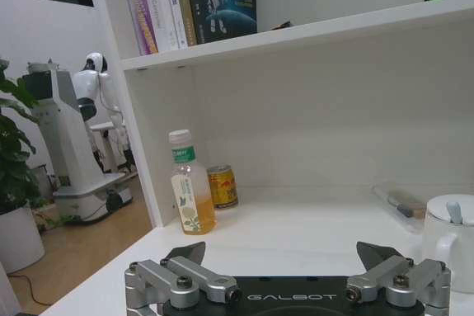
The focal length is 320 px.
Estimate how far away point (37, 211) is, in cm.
297.8
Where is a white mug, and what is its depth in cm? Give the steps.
Pixel: (462, 244)
Opposite edges: (463, 194), (463, 292)
Size in pixels = 292 - 194 = 98 px
Physical size ≈ 12.2 cm
Depth = focal length * physical size / size in pixels = 320 * 12.2 / 98 = 39.8 cm
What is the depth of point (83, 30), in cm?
431.1
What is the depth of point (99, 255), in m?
2.203
